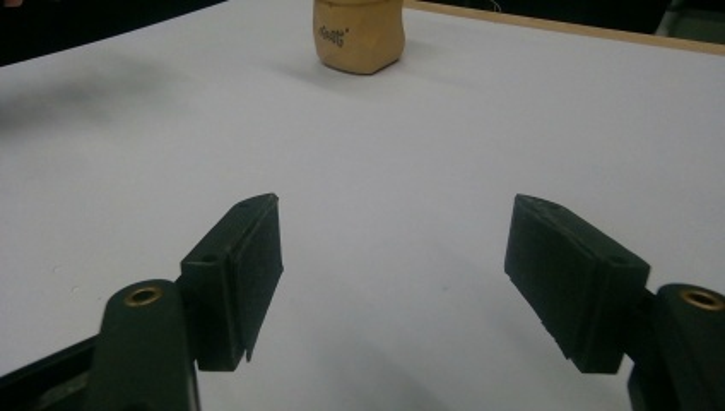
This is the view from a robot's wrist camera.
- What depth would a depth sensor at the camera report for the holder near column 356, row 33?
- approx. 30.1 cm
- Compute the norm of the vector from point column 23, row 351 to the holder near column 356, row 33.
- approx. 28.5 cm
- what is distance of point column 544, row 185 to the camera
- approx. 20.1 cm
